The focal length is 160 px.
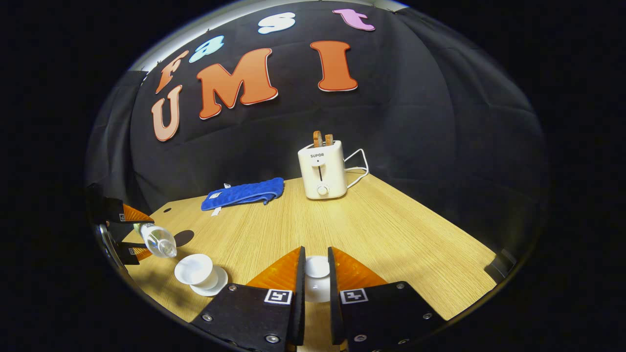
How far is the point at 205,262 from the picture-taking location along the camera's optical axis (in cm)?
15.7

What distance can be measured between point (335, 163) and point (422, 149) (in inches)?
14.98

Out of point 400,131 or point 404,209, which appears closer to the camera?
point 404,209

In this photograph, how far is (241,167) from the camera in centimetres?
64.5

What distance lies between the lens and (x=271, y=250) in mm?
260

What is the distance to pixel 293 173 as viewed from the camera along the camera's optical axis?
67.8 cm

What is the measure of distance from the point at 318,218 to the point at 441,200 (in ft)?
1.706

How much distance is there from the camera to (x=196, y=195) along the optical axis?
670 mm

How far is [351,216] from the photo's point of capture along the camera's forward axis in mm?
334

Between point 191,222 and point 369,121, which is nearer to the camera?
point 191,222

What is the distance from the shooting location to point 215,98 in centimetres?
48.7

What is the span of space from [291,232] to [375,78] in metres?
0.701

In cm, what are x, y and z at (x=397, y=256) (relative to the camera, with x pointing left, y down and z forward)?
(-12.8, 13.2, 18.8)

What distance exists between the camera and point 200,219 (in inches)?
16.53

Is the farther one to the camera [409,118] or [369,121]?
[369,121]

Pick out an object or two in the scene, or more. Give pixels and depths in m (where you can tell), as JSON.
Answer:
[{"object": "cup", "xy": [195, 269]}, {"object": "dark round coaster", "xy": [184, 238]}, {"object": "white teacup lid", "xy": [317, 271], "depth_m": 0.112}, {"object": "wooden table", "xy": [391, 234], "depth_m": 0.241}, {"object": "tilted bottle", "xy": [157, 239]}, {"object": "cream toaster", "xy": [323, 169], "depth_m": 0.413}]

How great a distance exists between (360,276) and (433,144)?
59.4 centimetres

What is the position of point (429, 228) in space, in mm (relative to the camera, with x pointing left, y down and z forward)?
(-216, 102, 223)
